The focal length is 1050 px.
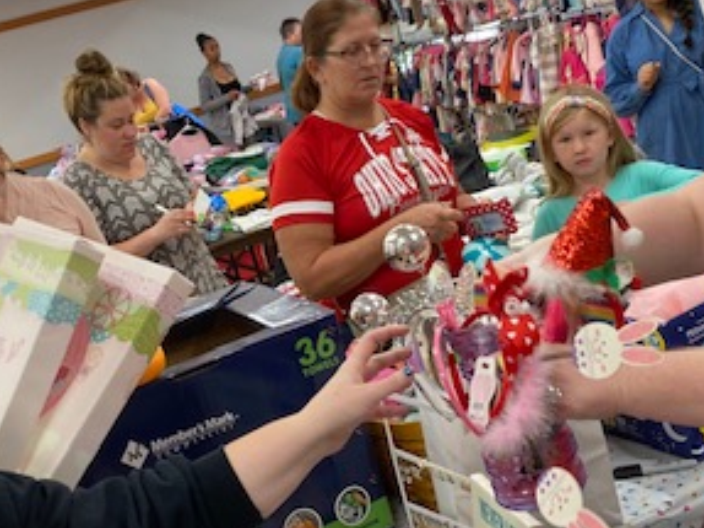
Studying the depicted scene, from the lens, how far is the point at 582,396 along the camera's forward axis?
1054mm

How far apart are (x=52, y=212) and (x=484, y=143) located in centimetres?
534

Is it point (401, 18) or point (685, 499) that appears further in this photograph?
point (401, 18)

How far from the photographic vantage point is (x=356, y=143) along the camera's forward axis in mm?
2465

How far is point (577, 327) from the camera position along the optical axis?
1100 millimetres

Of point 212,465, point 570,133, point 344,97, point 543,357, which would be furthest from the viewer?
point 570,133

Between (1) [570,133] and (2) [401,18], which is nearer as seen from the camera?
(1) [570,133]

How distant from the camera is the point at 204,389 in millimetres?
1662

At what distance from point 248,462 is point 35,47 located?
1313 cm

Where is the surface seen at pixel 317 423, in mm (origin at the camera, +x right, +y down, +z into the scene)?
(-43, 199, 1294)

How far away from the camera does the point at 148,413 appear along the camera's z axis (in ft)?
5.32

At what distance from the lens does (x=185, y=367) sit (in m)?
1.68

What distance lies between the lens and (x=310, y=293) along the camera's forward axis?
242cm

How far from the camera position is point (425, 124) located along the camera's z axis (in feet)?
9.00

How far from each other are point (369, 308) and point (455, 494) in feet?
1.46

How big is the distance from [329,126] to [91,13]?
12201mm

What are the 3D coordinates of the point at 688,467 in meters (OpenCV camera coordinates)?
(0.62, 0.38, 1.96)

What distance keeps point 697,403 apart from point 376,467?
888 mm

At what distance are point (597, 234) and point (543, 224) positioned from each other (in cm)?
190

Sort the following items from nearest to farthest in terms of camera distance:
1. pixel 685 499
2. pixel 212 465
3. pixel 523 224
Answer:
1. pixel 212 465
2. pixel 685 499
3. pixel 523 224

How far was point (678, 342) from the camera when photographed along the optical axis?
2038 mm

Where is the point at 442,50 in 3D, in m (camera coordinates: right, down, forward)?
(0.68, -1.61, 8.20)

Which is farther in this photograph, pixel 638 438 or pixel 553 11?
pixel 553 11
